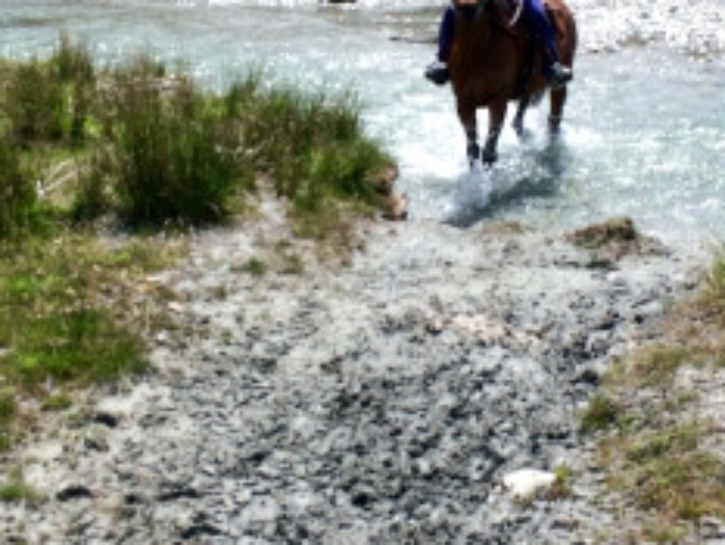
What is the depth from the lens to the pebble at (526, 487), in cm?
608.2
